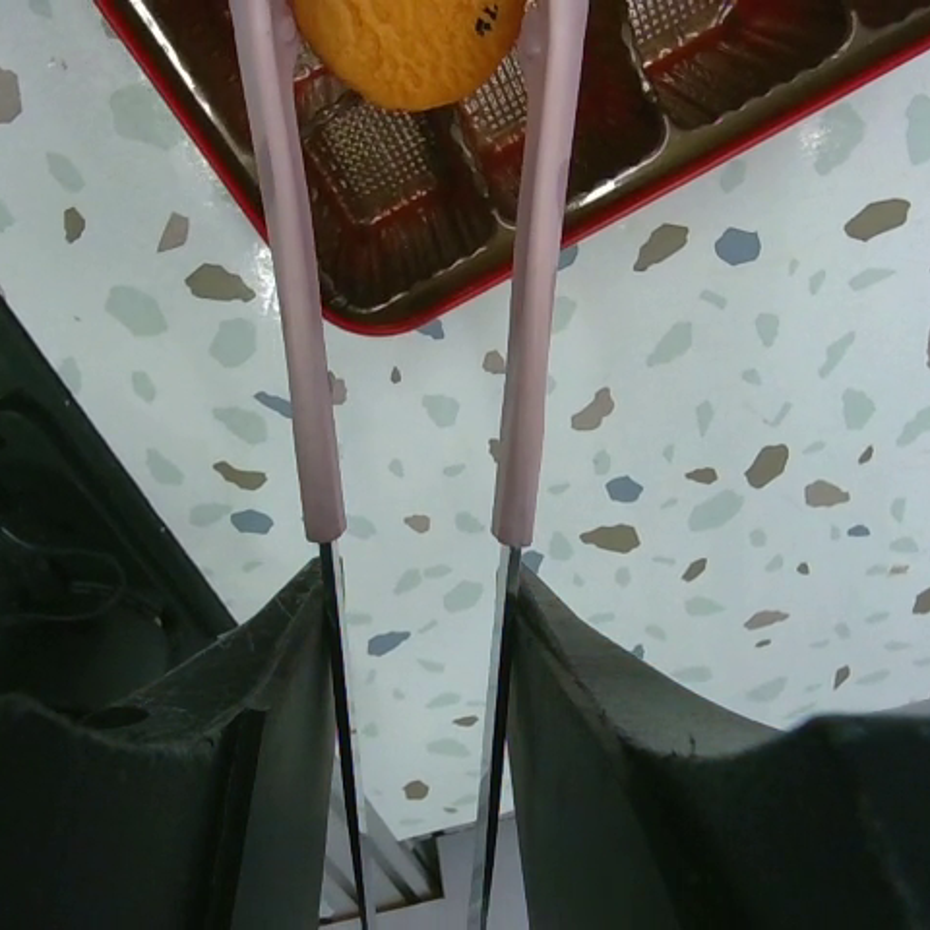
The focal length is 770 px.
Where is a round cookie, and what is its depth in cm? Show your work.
Pixel: (405, 53)
Endpoints: (318, 55), (504, 55)
Apparent size = 504 - 318 = 186 px
Actual size ≈ 3.3 cm
Distance from the camera = focal length · actual size / apparent size = 770 · 3.3 / 186 = 13.7 cm
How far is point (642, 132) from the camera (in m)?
0.18
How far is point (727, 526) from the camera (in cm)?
31.9
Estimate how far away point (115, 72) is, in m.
0.20
